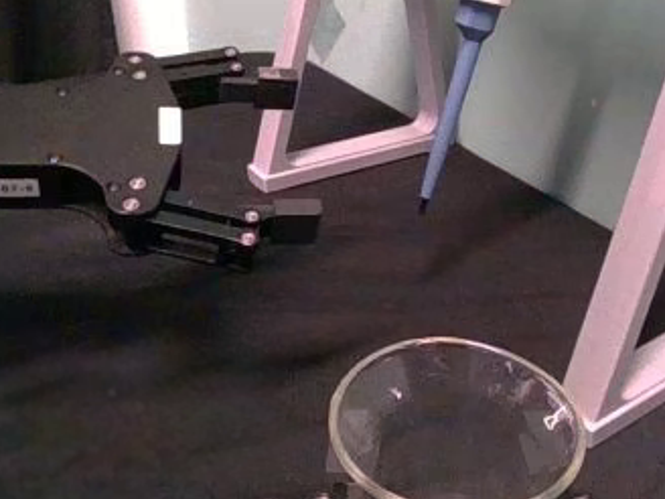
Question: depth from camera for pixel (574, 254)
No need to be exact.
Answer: 47 cm

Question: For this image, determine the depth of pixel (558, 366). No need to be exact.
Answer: 38 cm

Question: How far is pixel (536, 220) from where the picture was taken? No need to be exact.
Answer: 51 cm

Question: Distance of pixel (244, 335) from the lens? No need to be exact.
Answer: 40 cm

